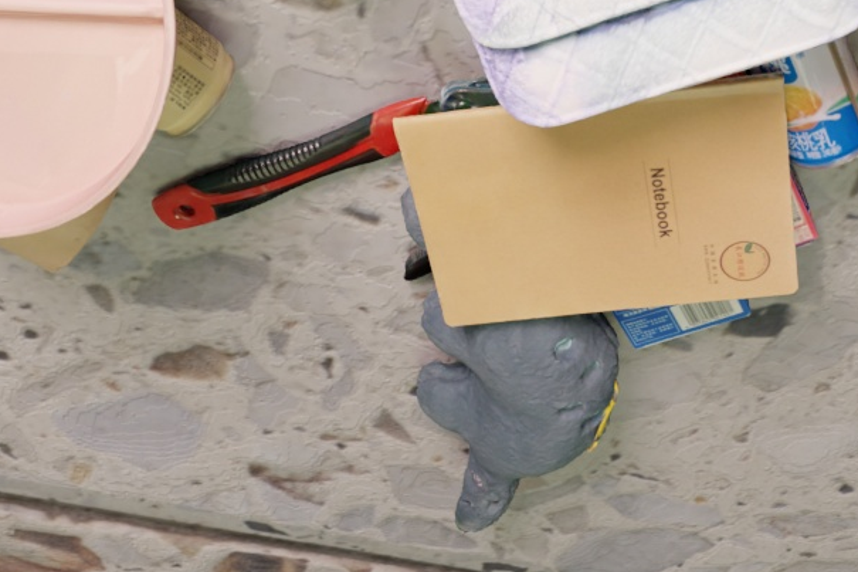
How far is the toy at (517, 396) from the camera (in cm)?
86.6
